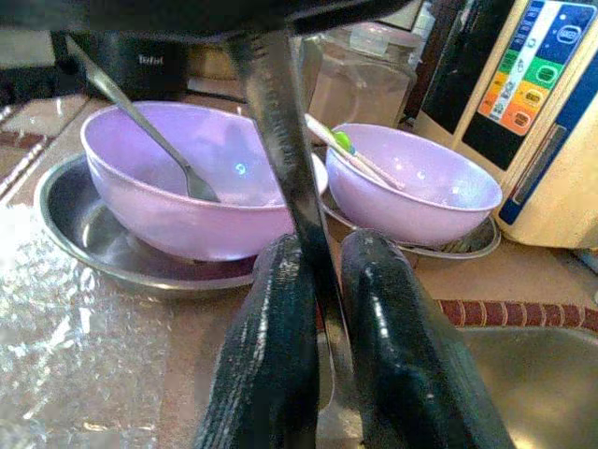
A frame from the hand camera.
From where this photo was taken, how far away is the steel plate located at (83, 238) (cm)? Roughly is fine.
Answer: That's 22 centimeters.
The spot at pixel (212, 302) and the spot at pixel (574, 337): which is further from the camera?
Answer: It would be the spot at pixel (574, 337).
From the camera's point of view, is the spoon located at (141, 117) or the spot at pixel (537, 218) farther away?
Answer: Looks like the spot at pixel (537, 218).
